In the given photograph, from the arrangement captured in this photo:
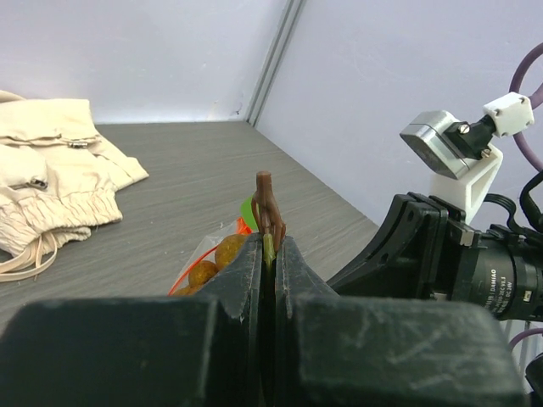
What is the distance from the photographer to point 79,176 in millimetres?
419

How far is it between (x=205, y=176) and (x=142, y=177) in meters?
0.117

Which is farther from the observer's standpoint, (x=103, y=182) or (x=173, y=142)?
(x=173, y=142)

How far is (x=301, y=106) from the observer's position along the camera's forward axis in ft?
2.705

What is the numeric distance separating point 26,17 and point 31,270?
373mm

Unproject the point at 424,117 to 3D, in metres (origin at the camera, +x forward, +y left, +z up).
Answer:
(0.220, -0.102, 0.058)

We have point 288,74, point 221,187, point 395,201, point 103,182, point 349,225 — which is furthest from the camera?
point 288,74

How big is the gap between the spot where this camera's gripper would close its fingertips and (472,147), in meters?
0.137

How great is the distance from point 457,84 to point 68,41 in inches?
26.20

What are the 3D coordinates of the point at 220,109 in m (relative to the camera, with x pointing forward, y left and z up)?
(0.835, 0.130, 0.239)

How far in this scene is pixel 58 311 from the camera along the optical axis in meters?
0.033

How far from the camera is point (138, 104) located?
0.665 metres

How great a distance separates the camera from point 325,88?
775 millimetres

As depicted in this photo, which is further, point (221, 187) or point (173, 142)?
point (173, 142)

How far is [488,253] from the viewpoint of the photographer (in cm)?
20.9

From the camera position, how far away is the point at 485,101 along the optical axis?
57.9 cm

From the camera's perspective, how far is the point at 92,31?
529 mm

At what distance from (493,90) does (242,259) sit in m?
0.641

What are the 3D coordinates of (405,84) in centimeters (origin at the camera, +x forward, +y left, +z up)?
(65.9, -26.8, 24.1)

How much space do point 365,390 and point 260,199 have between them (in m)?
0.092

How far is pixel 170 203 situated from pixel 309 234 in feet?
0.767

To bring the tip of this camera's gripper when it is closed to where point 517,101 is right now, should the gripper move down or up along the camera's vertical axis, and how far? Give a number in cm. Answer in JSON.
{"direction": "up", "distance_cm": 7.3}

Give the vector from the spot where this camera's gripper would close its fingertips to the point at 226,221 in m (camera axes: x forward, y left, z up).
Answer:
(0.366, 0.068, -0.009)

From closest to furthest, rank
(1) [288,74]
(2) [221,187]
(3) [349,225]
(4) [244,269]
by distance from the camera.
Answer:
1. (4) [244,269]
2. (2) [221,187]
3. (3) [349,225]
4. (1) [288,74]

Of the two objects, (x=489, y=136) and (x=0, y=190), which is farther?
(x=0, y=190)

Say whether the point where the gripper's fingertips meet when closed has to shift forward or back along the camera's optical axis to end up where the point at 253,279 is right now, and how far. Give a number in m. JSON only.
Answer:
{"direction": "back", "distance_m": 0.056}

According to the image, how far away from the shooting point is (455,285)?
19.6 cm
